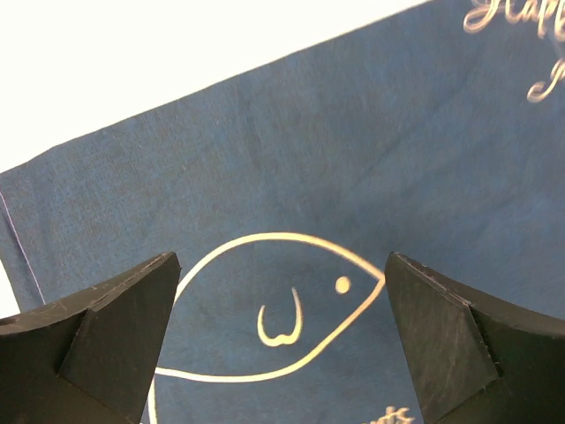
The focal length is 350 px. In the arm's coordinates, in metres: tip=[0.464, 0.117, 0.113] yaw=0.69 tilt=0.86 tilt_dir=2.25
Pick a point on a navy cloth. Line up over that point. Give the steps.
Navy cloth: pixel (353, 177)
Spot straight below the gripper: (279, 239)
Gap right in the picture ≈ 0.055 m
Gap up in the picture ≈ 0.046 m
Picture right, in the arm's axes = (cos(yaw), sin(yaw)) = (cos(0.69), sin(0.69)) = (0.771, 0.637)
Picture up, in the arm's axes = (-sin(yaw), cos(yaw)) = (-0.637, 0.771)
Move = gap right × picture right + gap up × picture up = 0.055 × (0.771, 0.637) + 0.046 × (-0.637, 0.771) = (0.013, 0.071) m
Goal = tip + move = (0.464, 0.117) + (0.013, 0.071) = (0.477, 0.188) m
Distance to move = √(0.013² + 0.071²) = 0.072 m
Already lined up (within 0.02 m)? 0.072 ≥ 0.02, so no
